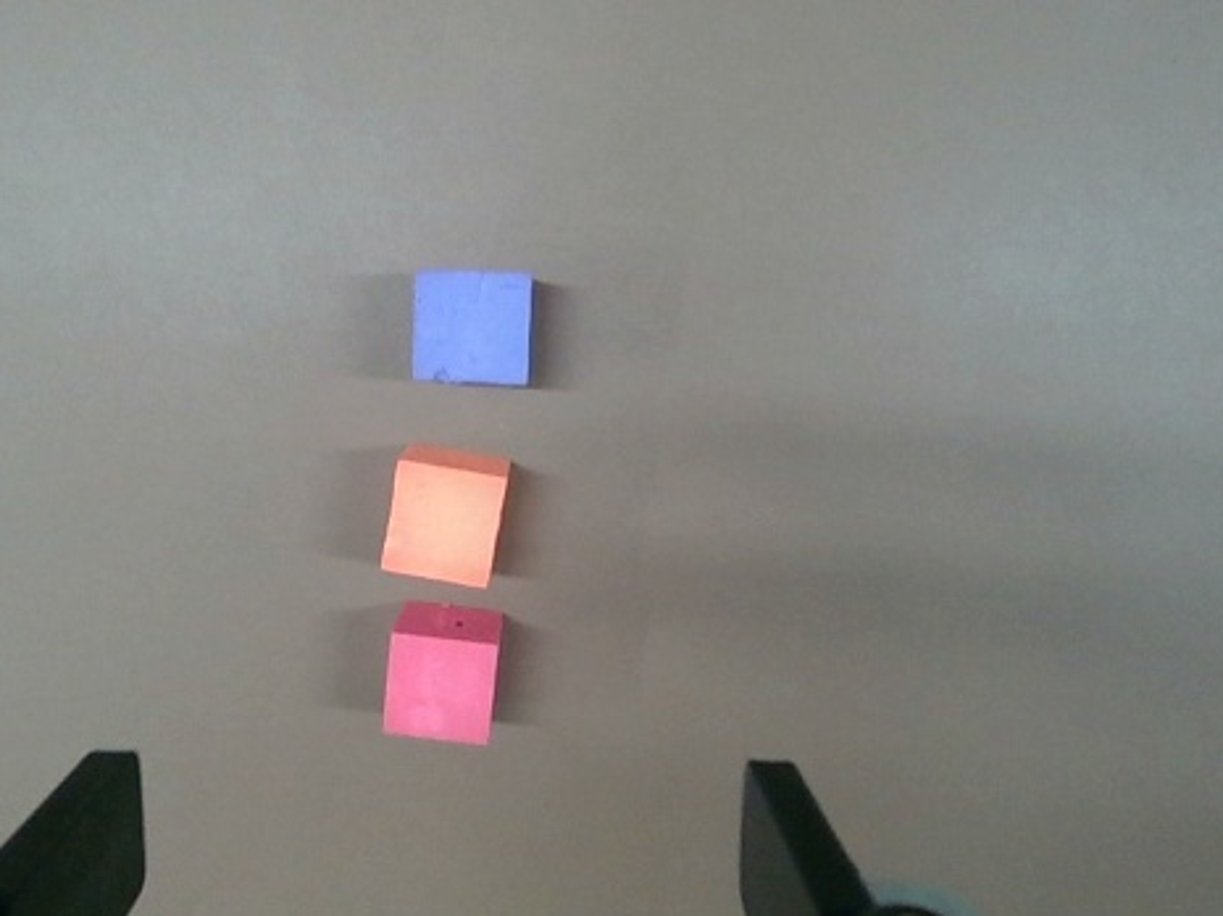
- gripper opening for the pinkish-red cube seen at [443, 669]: 6.1 cm
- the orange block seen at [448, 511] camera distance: 55.8 cm
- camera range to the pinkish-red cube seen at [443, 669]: 56.6 cm
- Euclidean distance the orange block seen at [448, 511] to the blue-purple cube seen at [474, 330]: 10.0 cm
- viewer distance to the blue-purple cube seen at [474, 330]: 54.3 cm
